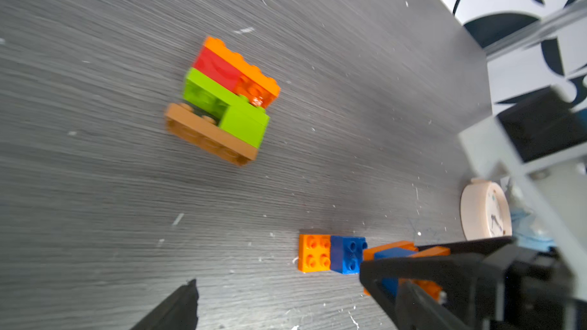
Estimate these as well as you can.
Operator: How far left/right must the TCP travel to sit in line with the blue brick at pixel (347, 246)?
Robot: Right: 5.2 cm
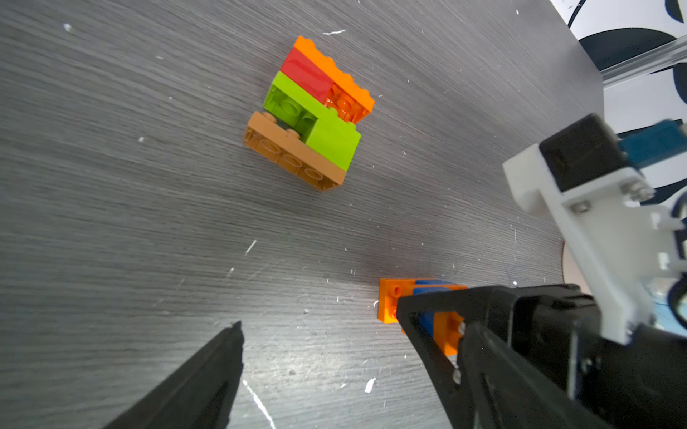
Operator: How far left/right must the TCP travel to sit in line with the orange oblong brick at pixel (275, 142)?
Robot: Left: 4.1 cm
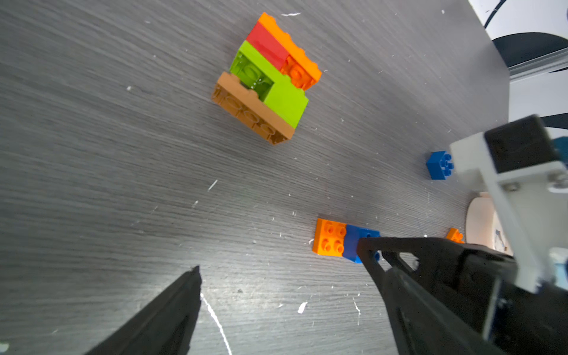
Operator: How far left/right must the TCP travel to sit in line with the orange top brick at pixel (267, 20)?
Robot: Left: 1.6 cm
